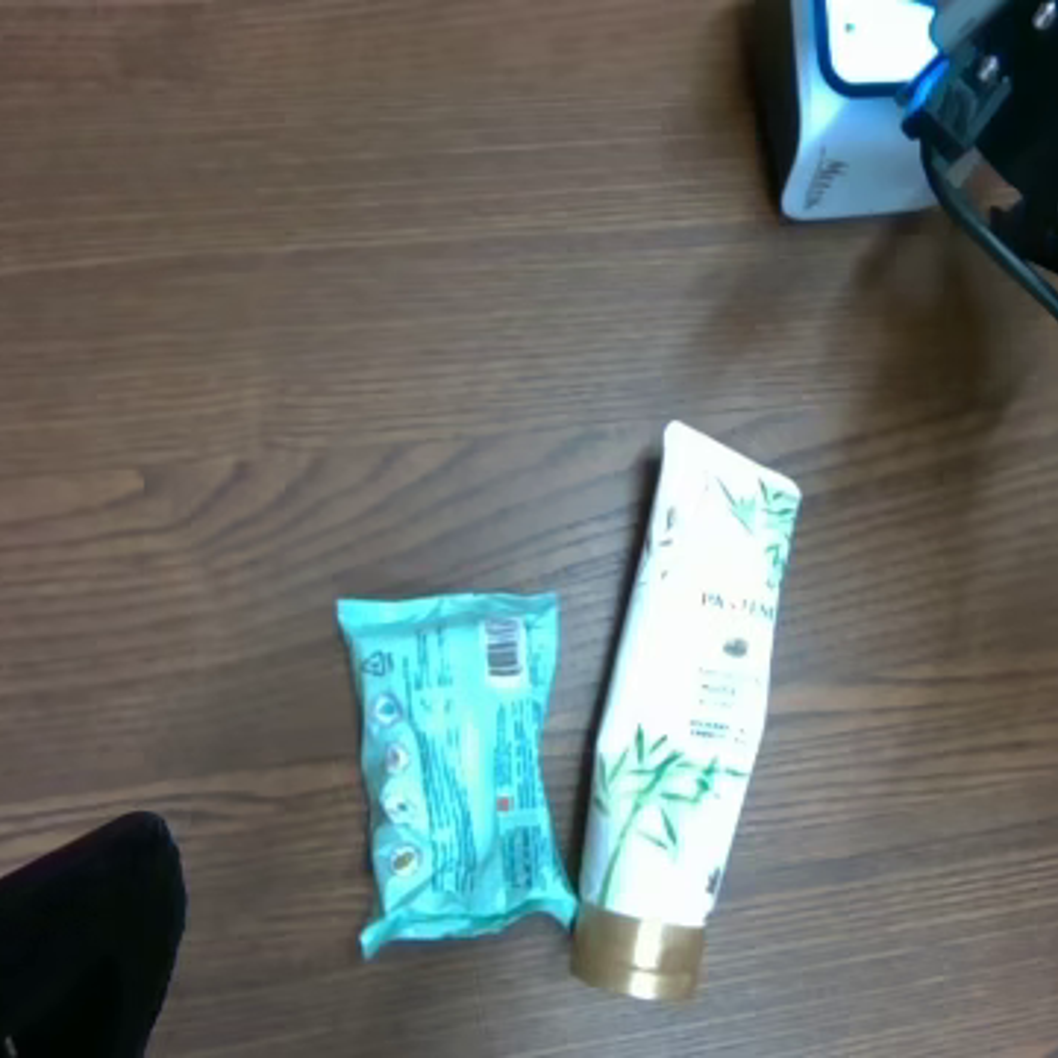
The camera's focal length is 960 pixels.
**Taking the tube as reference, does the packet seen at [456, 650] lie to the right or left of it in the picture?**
left

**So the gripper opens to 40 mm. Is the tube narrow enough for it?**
Nope

